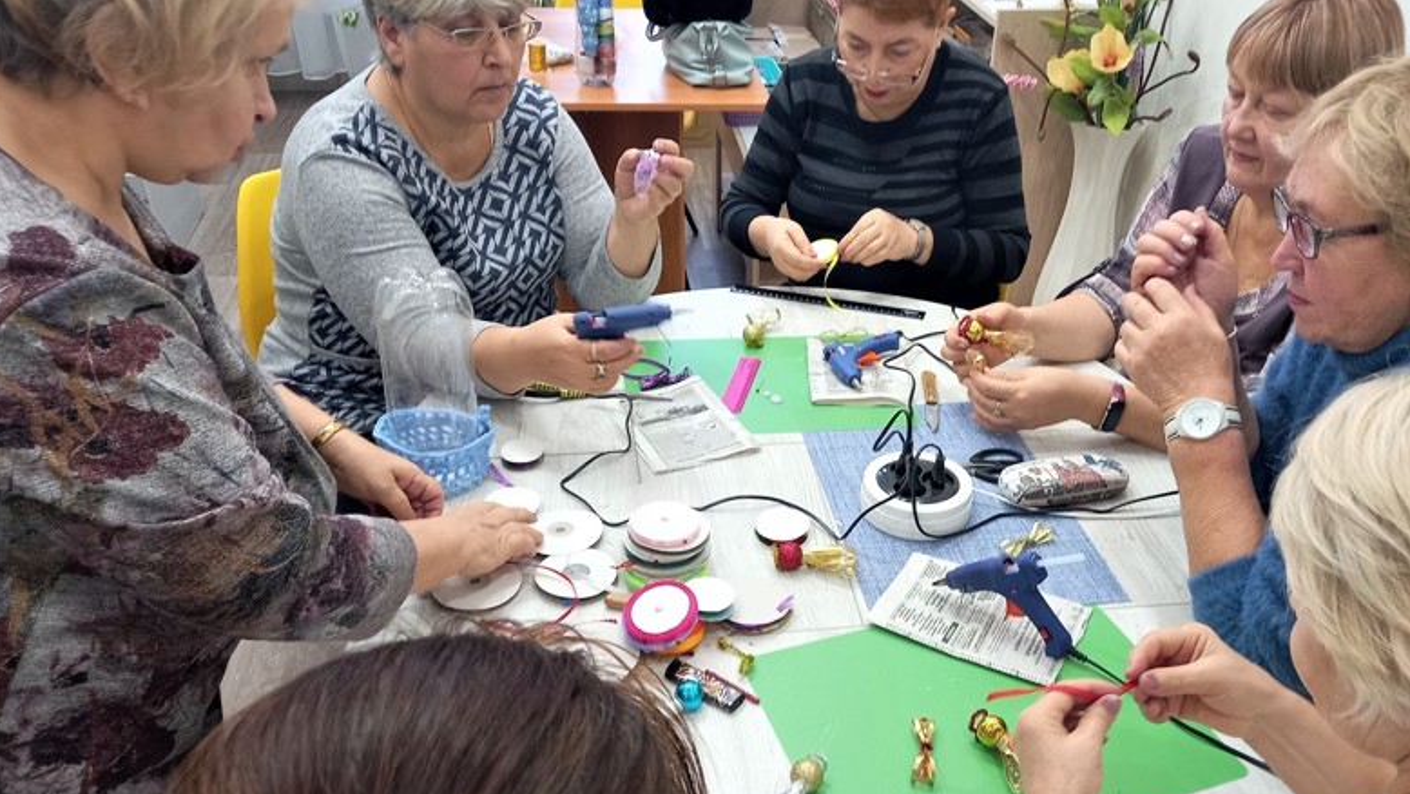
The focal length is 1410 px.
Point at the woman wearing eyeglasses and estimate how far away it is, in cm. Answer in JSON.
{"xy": [453, 185], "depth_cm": 174.2}
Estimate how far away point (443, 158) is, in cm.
174.2
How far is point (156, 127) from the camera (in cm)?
107.4
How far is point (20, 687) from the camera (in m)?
1.059
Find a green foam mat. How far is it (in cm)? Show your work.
Location: (968, 782)
Opposite edges: (772, 727), (1240, 776)
Apparent size = √((1240 − 772)² + (776 − 727)²) = 471 px
True size ≈ 40.8 cm
Depth = focal length × true size / apparent size = 1410 × 40.8 / 471 = 122.1 cm
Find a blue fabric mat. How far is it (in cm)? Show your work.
Location: (965, 546)
Opposite edges: (812, 463), (1128, 597)
Apparent size = √((1128 − 812)² + (597 − 463)²) = 343 px
True size ≈ 36.1 cm
Depth = focal length × true size / apparent size = 1410 × 36.1 / 343 = 148.4 cm
